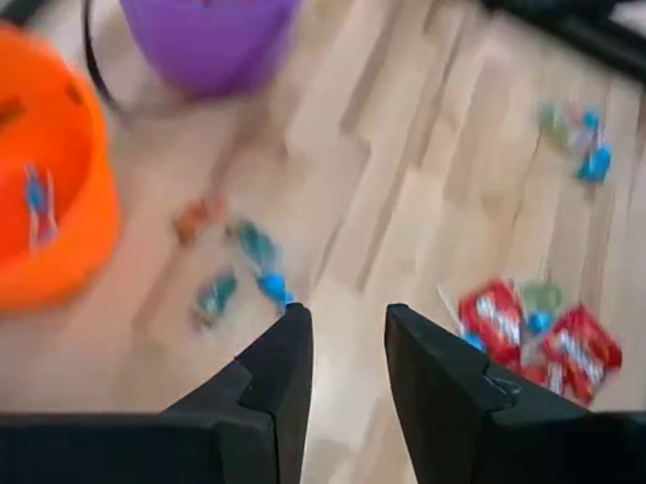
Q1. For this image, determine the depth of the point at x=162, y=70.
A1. 412 millimetres

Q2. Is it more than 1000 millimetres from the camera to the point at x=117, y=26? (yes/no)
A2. no

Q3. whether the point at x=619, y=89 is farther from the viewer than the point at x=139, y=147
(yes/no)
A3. yes

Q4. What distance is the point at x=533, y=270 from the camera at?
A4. 466 millimetres

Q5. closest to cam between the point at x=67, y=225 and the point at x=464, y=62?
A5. the point at x=67, y=225

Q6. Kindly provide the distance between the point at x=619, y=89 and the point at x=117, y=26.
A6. 623 millimetres

